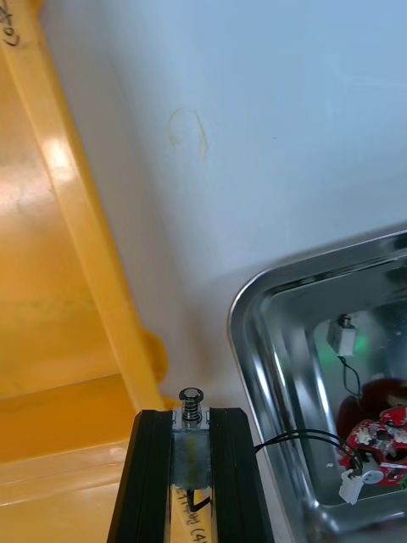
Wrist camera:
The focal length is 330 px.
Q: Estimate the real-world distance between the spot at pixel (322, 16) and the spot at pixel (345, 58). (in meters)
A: 0.026 meters.
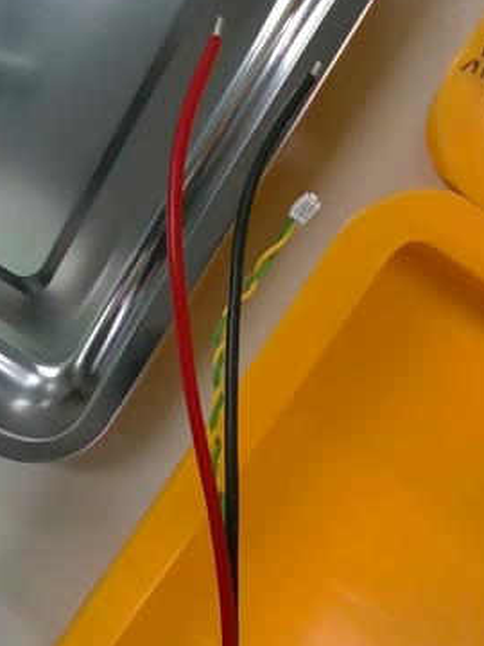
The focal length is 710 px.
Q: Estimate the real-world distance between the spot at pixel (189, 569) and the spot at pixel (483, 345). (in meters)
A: 0.154 meters.
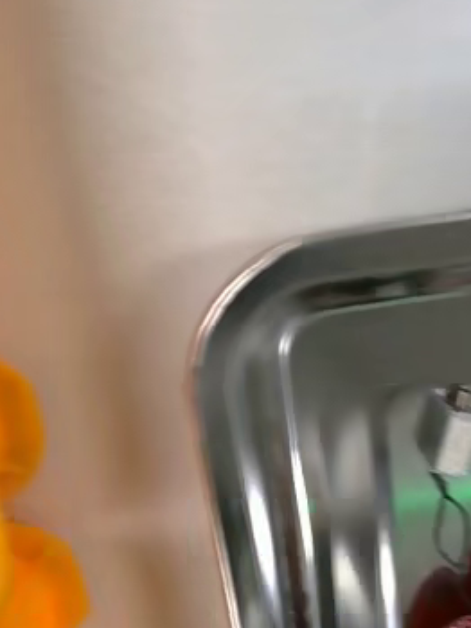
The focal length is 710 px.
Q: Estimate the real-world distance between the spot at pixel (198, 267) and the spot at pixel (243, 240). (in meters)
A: 0.015 meters.
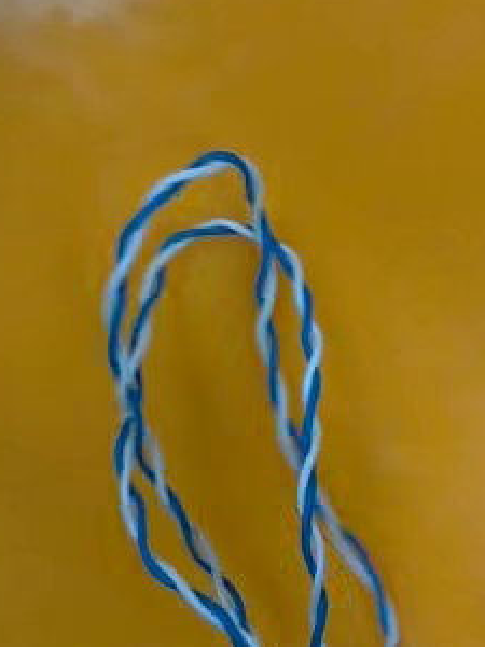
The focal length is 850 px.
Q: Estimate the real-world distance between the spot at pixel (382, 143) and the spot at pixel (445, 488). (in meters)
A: 0.053 meters.
